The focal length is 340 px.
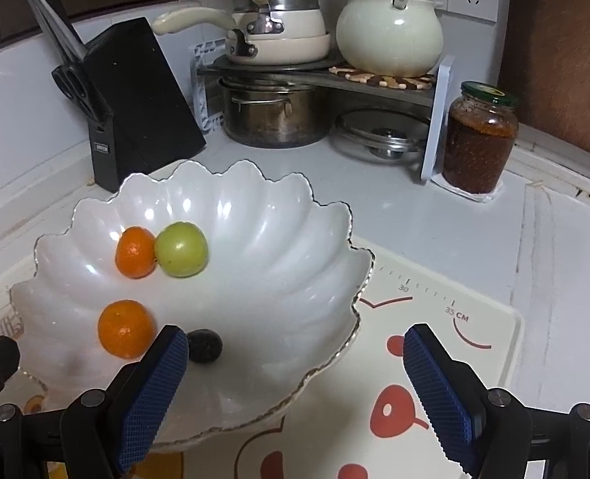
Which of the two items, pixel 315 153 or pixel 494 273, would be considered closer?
pixel 494 273

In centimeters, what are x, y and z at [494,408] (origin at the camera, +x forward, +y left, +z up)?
(6.7, -5.0, -4.3)

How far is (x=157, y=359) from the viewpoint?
0.091 metres

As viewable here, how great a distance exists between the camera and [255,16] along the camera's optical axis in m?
0.420

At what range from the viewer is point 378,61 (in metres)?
0.408

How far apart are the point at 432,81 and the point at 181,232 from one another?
39.9 centimetres

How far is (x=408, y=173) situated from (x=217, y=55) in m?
0.381

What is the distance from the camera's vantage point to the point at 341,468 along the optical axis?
0.594 feet

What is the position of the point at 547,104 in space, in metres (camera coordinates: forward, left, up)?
(0.385, -0.390, 0.207)

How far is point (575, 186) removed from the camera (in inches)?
16.94

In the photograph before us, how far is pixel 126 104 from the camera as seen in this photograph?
369 millimetres

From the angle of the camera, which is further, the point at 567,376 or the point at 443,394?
the point at 567,376

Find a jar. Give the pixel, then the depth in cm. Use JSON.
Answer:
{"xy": [480, 136], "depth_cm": 37.6}

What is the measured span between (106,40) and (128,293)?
30.1 cm

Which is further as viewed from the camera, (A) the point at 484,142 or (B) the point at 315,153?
(B) the point at 315,153

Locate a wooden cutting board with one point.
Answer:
[582, 23]

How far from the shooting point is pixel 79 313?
25.1cm

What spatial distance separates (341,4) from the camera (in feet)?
1.673

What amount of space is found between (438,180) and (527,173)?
7.88 inches
